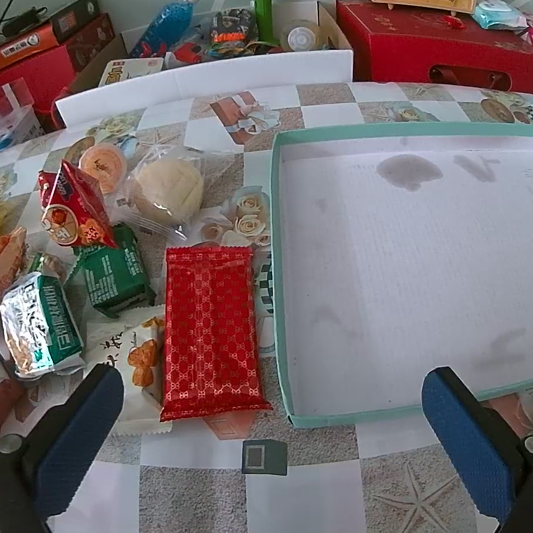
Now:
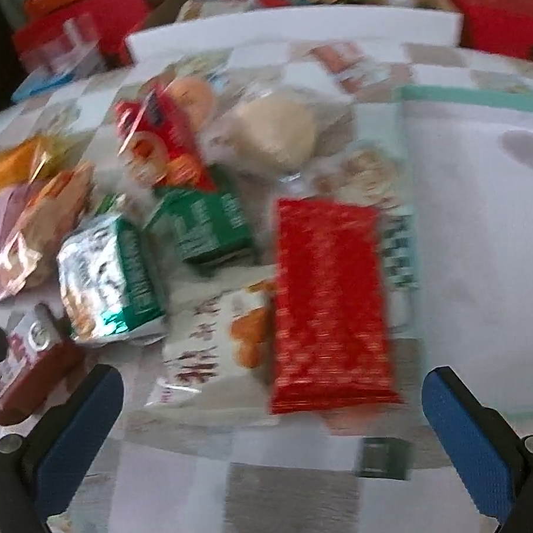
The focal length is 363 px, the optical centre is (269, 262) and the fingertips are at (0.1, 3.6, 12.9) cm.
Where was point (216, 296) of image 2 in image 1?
[121, 333]
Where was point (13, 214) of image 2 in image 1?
out of view
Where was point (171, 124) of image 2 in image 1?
[78, 193]
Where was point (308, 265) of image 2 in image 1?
[189, 302]
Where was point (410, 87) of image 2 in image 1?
[289, 133]
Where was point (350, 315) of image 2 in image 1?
[223, 340]
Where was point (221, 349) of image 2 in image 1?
[123, 373]
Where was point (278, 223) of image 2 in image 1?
[167, 269]
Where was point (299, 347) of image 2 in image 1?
[181, 368]
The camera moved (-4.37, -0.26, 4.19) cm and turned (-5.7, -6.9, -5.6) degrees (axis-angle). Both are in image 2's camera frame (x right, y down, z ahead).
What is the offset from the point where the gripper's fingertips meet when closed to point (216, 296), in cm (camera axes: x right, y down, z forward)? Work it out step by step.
In image 1: (121, 333)
Lens distortion: too large to triangulate
Estimated depth ≈ 18.5 cm
Right of the camera = (x − centre x) × depth ÷ focal length = (216 − 269) × 18.5 ÷ 363 = -2.7 cm
Down from the camera = (y − centre y) × depth ÷ focal length = (296 − 262) × 18.5 ÷ 363 = 1.7 cm
Offset = (right, down, depth) − fingertips = (-2.7, 1.7, 18.5) − (0.1, 3.6, 12.9) = (-2.8, -1.9, 5.6) cm
If I closed now, would that point be between the fingertips? no
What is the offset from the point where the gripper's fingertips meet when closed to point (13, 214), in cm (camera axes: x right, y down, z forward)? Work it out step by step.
In image 1: out of view, so can't triangulate
Estimated depth ≈ 22.1 cm
Right of the camera ≈ -19.2 cm
Down from the camera ≈ -3.5 cm
Offset = (right, down, depth) − fingertips = (-19.2, -3.5, 22.1) − (0.1, 3.6, 12.9) = (-19.3, -7.1, 9.2) cm
If I closed now, would that point be between the fingertips? no
